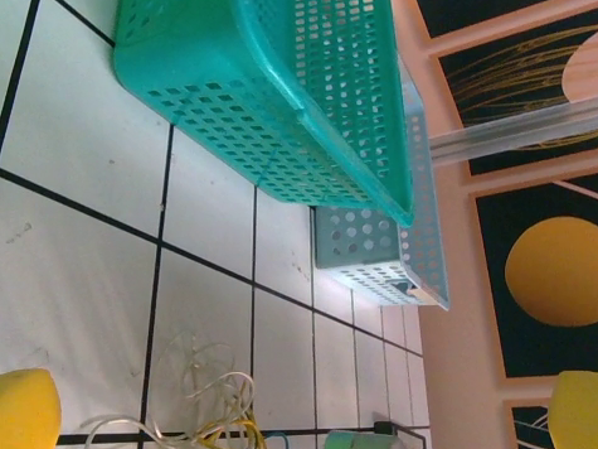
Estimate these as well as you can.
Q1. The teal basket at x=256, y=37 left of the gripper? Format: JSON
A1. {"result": true}

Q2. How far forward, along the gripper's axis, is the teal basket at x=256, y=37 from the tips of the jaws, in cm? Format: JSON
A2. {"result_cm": 13.5}

